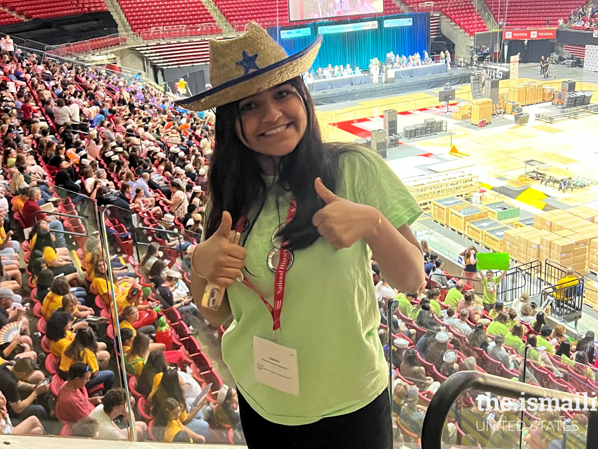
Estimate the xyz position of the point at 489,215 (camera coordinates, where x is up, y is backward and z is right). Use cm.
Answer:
(16, -1176, 346)

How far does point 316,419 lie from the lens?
4.17ft

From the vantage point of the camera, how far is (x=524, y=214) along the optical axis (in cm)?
1261

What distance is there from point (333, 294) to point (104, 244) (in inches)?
62.9

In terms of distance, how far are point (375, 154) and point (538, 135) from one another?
1793 centimetres

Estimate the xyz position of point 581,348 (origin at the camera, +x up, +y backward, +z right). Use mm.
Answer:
(-1127, -5887, 2568)

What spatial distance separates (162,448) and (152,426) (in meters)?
0.11

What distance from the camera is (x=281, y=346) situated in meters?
1.25

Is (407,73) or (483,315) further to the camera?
(407,73)

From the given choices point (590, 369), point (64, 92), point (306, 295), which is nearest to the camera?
point (306, 295)

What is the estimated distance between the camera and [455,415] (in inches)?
85.9

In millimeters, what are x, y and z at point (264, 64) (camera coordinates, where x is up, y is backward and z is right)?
(322, -1309, -69)

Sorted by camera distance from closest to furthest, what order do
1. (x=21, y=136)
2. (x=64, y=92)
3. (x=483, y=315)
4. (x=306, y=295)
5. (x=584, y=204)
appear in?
(x=306, y=295) → (x=483, y=315) → (x=21, y=136) → (x=64, y=92) → (x=584, y=204)

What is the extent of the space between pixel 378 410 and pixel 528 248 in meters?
9.52

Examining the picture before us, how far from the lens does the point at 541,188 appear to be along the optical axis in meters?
14.0

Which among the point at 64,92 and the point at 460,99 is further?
the point at 460,99

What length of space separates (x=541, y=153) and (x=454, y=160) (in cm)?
220

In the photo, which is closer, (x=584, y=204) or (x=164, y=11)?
(x=584, y=204)

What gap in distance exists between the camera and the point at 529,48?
1085 inches

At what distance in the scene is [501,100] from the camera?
2029cm

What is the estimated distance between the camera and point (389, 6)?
27.0 metres

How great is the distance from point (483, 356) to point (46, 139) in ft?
18.9

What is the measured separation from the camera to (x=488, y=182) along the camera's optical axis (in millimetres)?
14469
